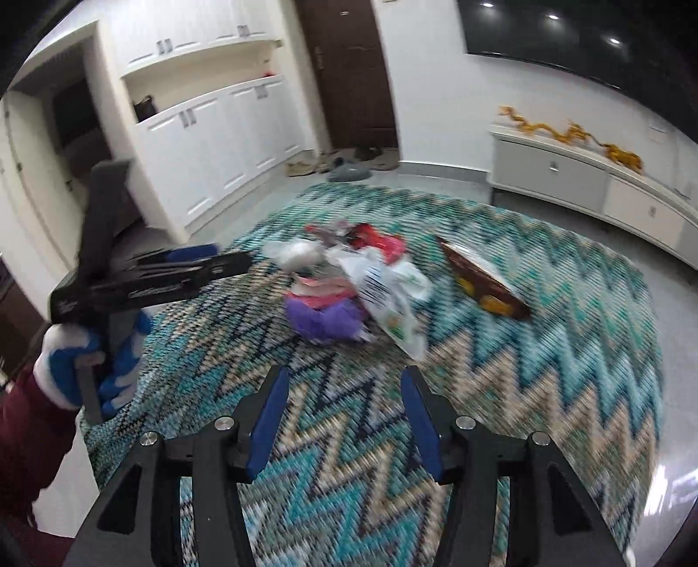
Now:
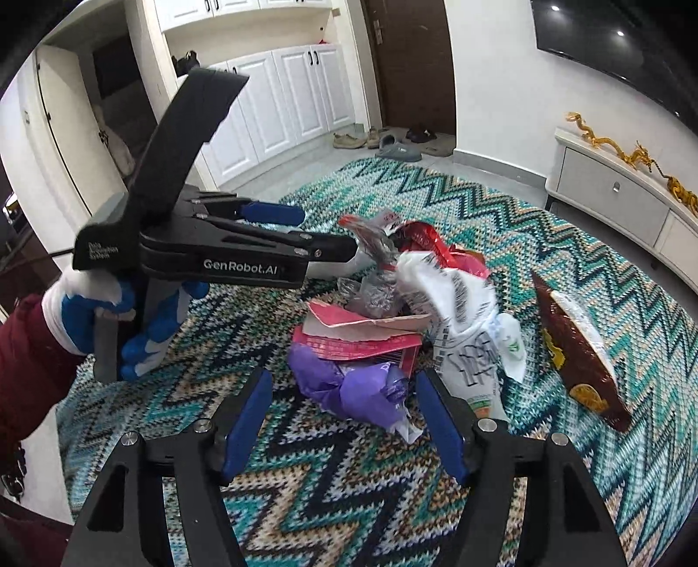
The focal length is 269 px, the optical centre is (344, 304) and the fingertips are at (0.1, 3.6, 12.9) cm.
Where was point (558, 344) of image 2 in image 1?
[464, 279]
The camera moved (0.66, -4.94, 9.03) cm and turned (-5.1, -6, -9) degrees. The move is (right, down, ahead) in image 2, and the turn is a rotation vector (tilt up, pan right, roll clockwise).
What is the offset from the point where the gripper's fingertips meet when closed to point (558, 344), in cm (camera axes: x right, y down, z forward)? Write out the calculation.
Match in image 1: (464, 279)
Lens distortion: too large to triangulate
Depth by eye ≈ 12.6 cm
Right of the camera ≈ 13.2 cm
Down from the camera ≈ 2.5 cm
Offset = (right, down, depth) - fingertips = (13.2, 2.5, 12.6) - (0.1, 3.6, 12.9) = (13.1, -1.1, -0.3) cm
Is that point where the fingertips would close? no
